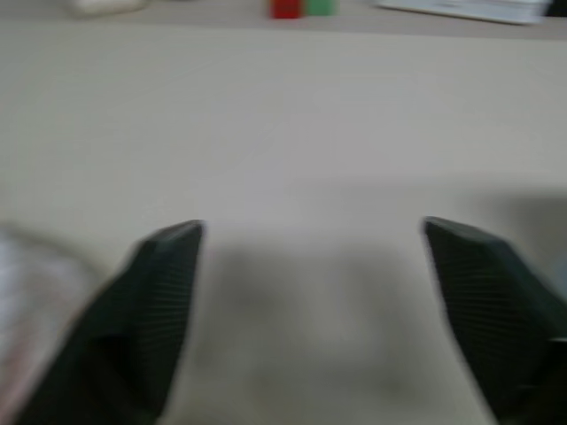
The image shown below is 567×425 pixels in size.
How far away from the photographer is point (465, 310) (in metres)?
0.078

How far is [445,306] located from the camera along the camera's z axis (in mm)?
88

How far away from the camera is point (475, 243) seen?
0.247 feet

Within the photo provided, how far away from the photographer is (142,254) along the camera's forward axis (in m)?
0.072

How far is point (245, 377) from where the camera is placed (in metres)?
0.097

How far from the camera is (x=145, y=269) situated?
68 mm

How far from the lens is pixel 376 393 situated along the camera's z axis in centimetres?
8.9

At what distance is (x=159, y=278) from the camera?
70 millimetres

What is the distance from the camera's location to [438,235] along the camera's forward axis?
0.093 meters
